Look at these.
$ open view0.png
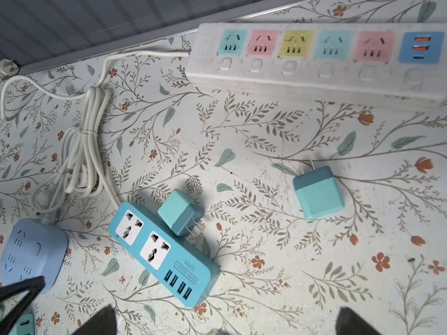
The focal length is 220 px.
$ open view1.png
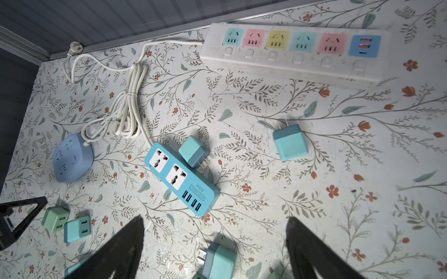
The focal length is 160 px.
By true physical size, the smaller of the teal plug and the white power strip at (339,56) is the teal plug.
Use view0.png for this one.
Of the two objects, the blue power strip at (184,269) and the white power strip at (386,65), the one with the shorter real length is the blue power strip.
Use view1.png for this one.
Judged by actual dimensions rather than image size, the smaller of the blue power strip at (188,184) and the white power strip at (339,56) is the blue power strip.
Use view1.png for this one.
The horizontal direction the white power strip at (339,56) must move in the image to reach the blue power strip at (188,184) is left.
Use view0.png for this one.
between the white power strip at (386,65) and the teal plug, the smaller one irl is the teal plug.
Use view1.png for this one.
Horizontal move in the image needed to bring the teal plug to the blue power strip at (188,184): left.
